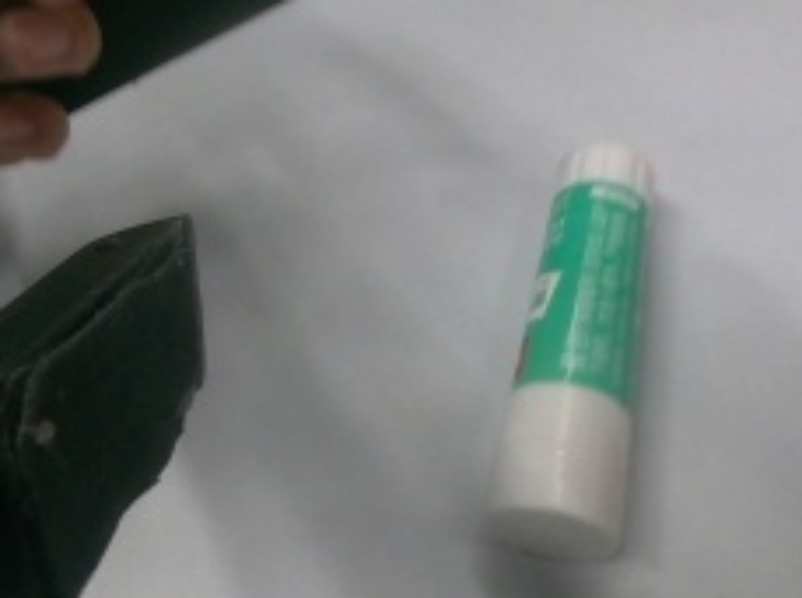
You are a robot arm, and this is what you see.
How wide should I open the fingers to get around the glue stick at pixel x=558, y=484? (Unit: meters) Around 0.02 m.
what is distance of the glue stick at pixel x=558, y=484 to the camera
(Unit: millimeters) Around 138 mm.
